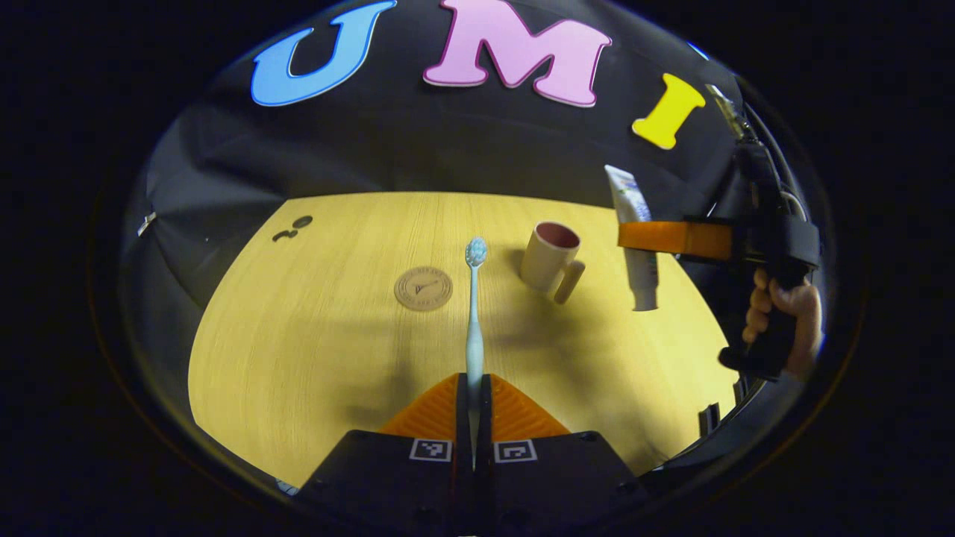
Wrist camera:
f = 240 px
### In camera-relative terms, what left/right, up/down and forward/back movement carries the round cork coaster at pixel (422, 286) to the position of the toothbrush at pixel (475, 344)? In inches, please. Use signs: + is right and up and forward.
(3.1, -1.0, -8.7)

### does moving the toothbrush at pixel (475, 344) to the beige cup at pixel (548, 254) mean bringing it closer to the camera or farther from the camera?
farther

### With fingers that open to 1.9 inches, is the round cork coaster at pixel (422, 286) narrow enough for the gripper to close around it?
nope

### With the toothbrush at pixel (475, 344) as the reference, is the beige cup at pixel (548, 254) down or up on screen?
up

